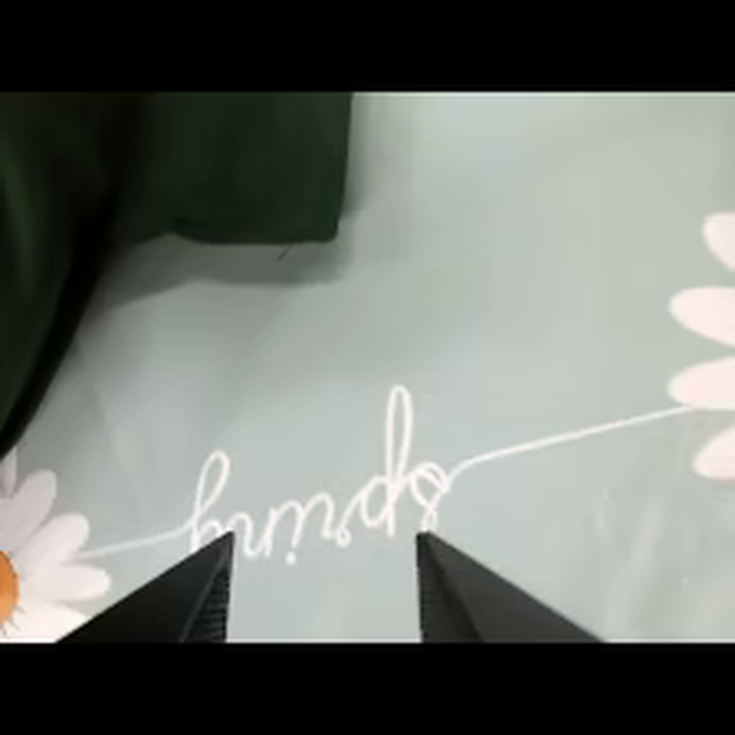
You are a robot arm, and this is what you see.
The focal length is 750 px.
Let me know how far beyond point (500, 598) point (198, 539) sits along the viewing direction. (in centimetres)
12.4 centimeters.
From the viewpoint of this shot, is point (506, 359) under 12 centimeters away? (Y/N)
N.
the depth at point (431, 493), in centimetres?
24.2 centimeters.
